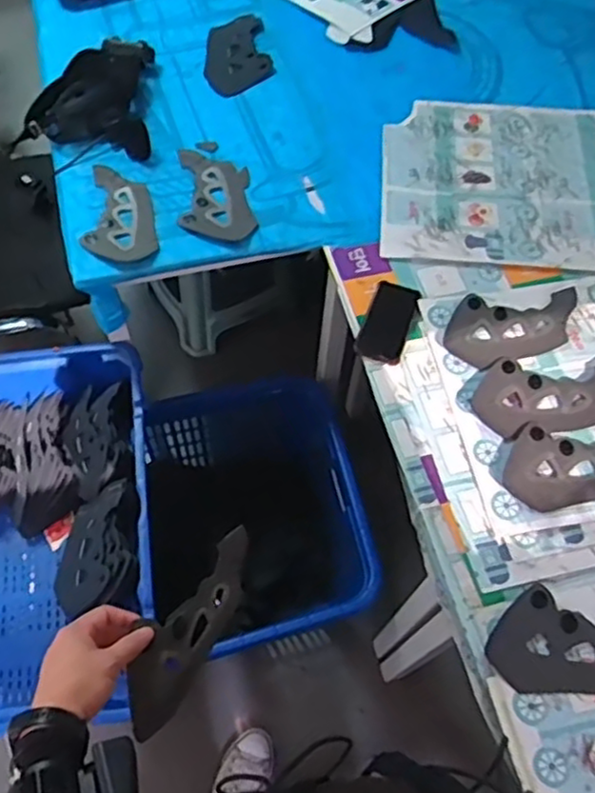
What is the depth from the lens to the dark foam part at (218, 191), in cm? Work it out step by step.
Edge pixels: (220, 160), (220, 242)
Real span parallel to the image plane ≈ 14.5 cm
Span in the image = 242 - 160 = 82 px
Focal length ≈ 680 px
Distance = focal length · real span / span in the image = 680 · 14.5 / 82 = 120.2 cm
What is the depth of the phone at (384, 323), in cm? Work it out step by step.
Edge pixels: (402, 285), (373, 360)
Real span parallel to the image plane ≈ 12.5 cm
Span in the image = √((402 - 373)² + (360 - 285)²) = 80 px
Distance = focal length · real span / span in the image = 680 · 12.5 / 80 = 106.2 cm
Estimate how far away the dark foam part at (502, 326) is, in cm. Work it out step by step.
Edge pixels: (443, 334), (567, 325)
Real span parallel to the image plane ≈ 19.3 cm
Span in the image = √((567 - 443)² + (334 - 325)²) = 124 px
Distance = focal length · real span / span in the image = 680 · 19.3 / 124 = 105.8 cm
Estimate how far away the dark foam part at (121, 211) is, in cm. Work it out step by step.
Edge pixels: (110, 168), (110, 263)
Real span parallel to the image plane ≈ 16.3 cm
Span in the image = 263 - 168 = 95 px
Distance = focal length · real span / span in the image = 680 · 16.3 / 95 = 116.7 cm
